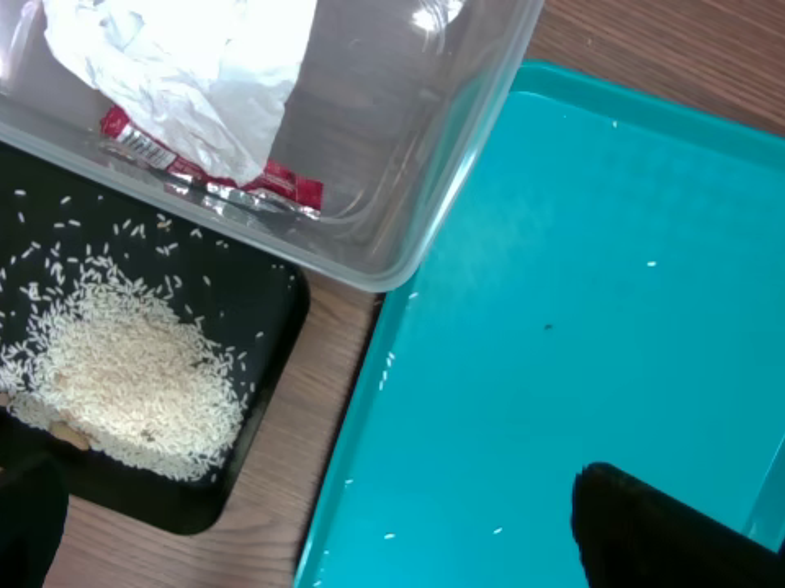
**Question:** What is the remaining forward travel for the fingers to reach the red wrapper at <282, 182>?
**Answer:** 217 millimeters.

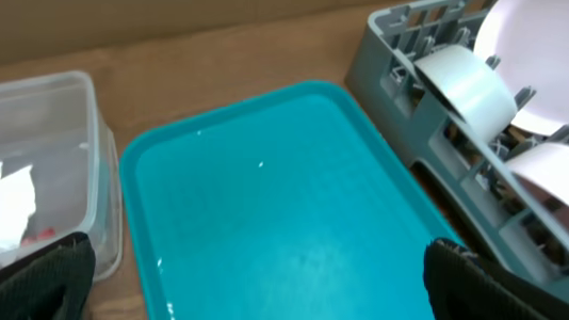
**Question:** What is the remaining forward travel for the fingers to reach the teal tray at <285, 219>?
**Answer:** 223 millimeters.

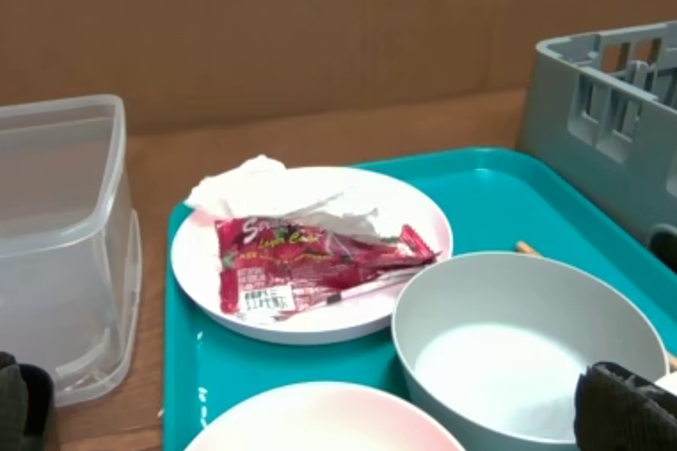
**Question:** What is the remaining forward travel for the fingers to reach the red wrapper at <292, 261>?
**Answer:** 221 millimeters.

